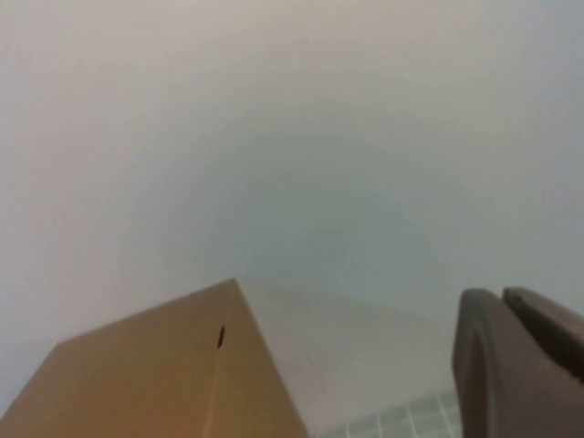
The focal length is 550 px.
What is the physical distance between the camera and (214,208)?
704 millimetres

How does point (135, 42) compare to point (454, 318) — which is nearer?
point (135, 42)

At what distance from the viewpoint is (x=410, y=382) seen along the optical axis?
2.771ft

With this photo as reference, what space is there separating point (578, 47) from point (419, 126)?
196 millimetres

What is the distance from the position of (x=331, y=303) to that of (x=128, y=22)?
43.7 centimetres

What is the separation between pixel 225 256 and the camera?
0.73 metres

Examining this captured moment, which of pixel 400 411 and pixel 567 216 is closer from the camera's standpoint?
pixel 567 216

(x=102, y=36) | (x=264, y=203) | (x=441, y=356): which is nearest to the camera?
(x=102, y=36)

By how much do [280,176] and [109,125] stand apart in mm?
213

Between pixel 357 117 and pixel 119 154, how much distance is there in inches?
11.44

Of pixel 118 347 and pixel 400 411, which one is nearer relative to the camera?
pixel 118 347

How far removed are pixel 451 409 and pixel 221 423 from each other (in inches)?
17.16

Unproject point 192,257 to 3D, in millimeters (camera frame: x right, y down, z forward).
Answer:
(-123, 36, 734)

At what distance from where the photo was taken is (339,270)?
0.75 metres

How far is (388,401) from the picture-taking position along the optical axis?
0.85 metres

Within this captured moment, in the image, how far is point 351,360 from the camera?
82.8cm

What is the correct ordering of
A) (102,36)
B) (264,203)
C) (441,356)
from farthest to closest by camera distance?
(441,356)
(264,203)
(102,36)

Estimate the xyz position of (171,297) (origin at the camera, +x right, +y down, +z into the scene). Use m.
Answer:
(-0.156, 0.093, 0.763)

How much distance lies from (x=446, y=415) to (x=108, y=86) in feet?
2.07

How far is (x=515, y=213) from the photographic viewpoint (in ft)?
2.35

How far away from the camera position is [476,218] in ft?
2.36

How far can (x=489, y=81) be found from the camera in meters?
0.65

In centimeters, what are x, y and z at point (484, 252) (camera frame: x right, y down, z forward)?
(26.8, 2.8, 74.0)
